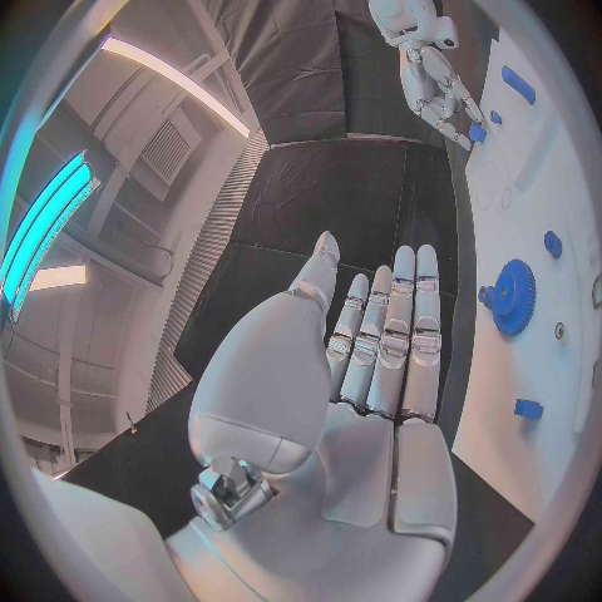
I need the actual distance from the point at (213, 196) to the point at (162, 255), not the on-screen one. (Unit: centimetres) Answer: That's roughly 69.4 cm.
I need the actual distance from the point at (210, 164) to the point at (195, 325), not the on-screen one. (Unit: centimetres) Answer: That's roughly 148.8 cm.
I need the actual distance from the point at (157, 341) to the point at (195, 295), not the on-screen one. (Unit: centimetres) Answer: That's roughly 58.5 cm.
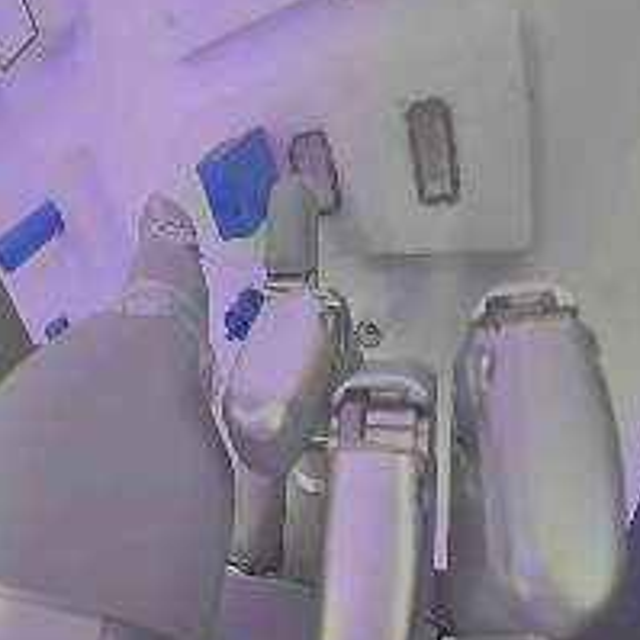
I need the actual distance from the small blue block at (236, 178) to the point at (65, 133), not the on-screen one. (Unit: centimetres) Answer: That's roughly 11.8 cm.
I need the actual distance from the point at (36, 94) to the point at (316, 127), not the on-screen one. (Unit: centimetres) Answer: That's roughly 15.0 cm.
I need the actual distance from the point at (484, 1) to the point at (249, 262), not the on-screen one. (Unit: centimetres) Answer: That's roughly 11.5 cm.
